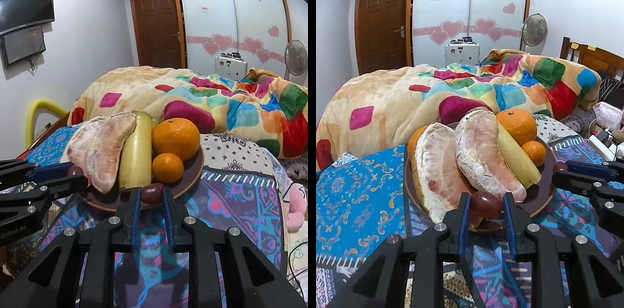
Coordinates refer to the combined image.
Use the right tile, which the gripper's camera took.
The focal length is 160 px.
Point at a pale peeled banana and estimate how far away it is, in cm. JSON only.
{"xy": [518, 156], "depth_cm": 15.9}
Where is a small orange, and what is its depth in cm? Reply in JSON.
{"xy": [534, 152], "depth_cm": 18.2}
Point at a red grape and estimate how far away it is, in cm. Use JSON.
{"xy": [486, 205], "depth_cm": 11.1}
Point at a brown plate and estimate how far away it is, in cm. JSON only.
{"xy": [544, 195], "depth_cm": 15.8}
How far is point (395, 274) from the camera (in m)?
0.04
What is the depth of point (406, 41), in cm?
125.9
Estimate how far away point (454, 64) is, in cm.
90.4
